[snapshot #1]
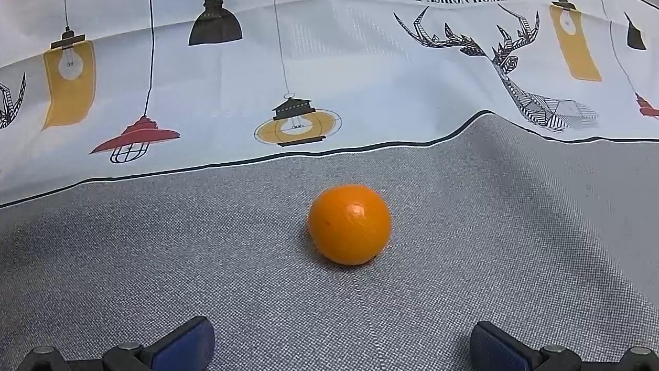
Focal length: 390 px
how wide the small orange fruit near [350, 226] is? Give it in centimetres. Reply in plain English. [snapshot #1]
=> The width across the small orange fruit near [350, 226] works out to 3.9 centimeters.
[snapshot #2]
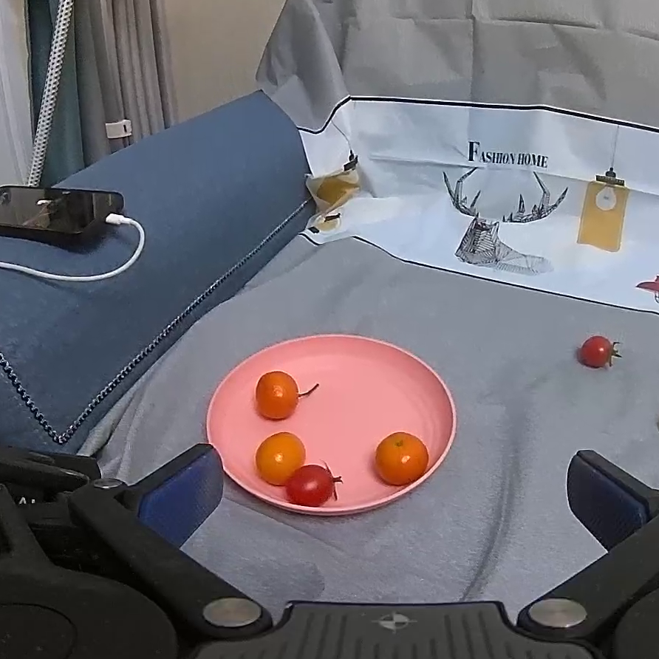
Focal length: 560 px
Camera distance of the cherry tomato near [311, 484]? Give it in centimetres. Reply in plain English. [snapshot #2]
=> Seen from the camera, the cherry tomato near [311, 484] lies at a depth of 37.4 centimeters.
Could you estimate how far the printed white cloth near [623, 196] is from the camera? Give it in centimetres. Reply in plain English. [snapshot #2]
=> Relative to the camera, the printed white cloth near [623, 196] sits at a depth of 71.6 centimeters.
